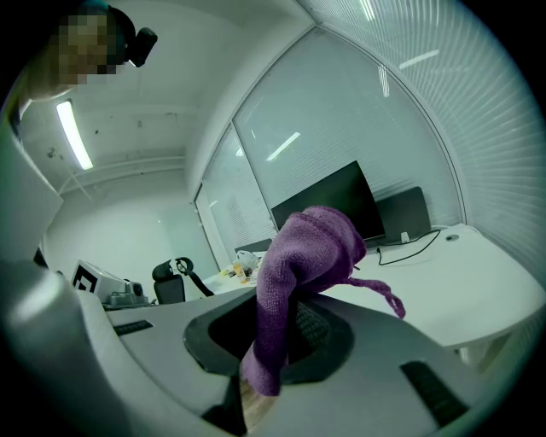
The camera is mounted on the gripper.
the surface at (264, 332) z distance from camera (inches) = 2.7
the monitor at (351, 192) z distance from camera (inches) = 20.2
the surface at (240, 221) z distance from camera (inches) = 60.3
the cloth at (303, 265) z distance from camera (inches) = 2.8
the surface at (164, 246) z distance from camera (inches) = 88.5
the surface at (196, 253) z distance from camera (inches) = 101.8
